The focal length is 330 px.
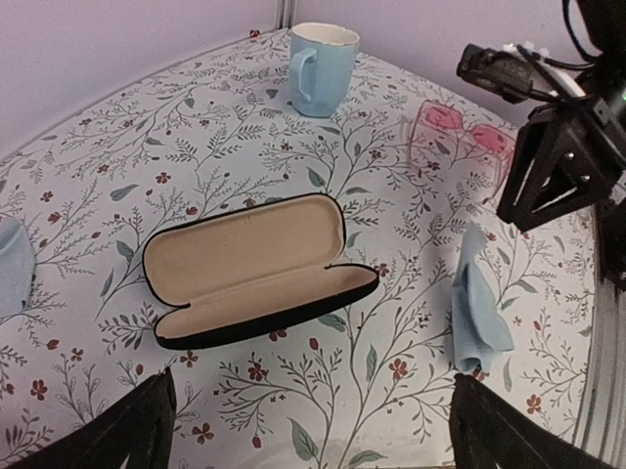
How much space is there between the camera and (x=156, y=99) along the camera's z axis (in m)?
0.42

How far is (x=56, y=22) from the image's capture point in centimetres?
30.6

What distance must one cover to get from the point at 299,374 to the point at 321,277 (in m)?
0.08

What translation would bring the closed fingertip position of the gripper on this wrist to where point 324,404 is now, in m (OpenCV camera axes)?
(0.009, 0.067, 0.114)

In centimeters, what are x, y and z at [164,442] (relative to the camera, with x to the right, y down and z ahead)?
(-4.9, 7.1, 8.9)

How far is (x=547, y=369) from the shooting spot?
232 millimetres

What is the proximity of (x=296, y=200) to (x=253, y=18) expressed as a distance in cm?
59.0

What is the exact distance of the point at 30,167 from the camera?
12.31 inches

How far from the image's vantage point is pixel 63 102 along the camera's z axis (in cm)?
38.8

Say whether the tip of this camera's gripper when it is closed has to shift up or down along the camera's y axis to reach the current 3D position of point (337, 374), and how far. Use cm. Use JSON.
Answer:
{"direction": "down", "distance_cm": 5.1}

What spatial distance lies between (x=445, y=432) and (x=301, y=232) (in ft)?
0.63

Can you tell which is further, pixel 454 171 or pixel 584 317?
pixel 454 171

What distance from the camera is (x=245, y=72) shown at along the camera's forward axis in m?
0.49

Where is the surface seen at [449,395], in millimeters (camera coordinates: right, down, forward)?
(106, 125, 217)

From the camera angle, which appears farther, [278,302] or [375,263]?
[375,263]

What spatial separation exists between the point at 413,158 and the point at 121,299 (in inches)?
13.77

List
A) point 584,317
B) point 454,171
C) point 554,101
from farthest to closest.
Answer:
point 454,171 → point 584,317 → point 554,101

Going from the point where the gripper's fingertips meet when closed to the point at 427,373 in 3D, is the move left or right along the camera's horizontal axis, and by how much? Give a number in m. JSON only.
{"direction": "right", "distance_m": 0.089}

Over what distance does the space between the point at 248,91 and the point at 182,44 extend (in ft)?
0.72

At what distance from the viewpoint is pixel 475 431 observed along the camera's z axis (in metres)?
0.08

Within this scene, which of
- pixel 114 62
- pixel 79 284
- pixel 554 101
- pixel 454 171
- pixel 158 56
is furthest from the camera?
pixel 158 56

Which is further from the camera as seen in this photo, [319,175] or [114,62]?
[114,62]

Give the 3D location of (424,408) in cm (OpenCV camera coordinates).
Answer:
(8.3, 13.0, 20.9)

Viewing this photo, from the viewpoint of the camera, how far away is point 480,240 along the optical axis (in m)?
0.32

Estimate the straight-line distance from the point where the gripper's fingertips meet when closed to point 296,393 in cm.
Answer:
13.2

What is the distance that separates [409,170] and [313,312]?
239mm

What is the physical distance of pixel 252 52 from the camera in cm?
55.2
